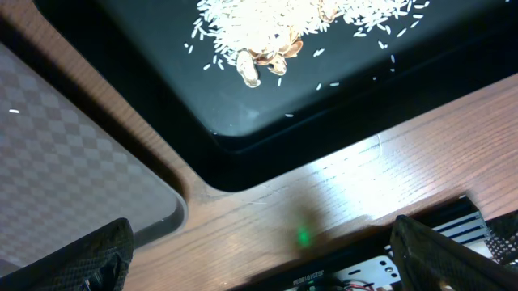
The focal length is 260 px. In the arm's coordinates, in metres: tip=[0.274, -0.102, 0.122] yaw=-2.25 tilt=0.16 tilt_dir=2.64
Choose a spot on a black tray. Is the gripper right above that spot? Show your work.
Black tray: at (456, 53)
Spot straight below the gripper: (252, 95)
Gap right in the image ≈ 0.143 m
Gap up in the image ≈ 0.035 m
Image right, in the arm's axes = (cos(yaw), sin(yaw)) = (cos(-2.25), sin(-2.25)) = (-0.628, -0.778)
Image up, in the arm's axes = (-sin(yaw), cos(yaw)) = (0.778, -0.628)
Move = gap right × image right + gap up × image up = 0.143 × (-0.628, -0.778) + 0.035 × (0.778, -0.628) = (-0.063, -0.133) m
Target = tip + move = (0.274, -0.102) + (-0.063, -0.133) = (0.211, -0.235) m
Distance to move = √((-0.063)² + (-0.133)²) = 0.147 m
Lined up (within 0.02 m)? 0.147 ≥ 0.02, so no
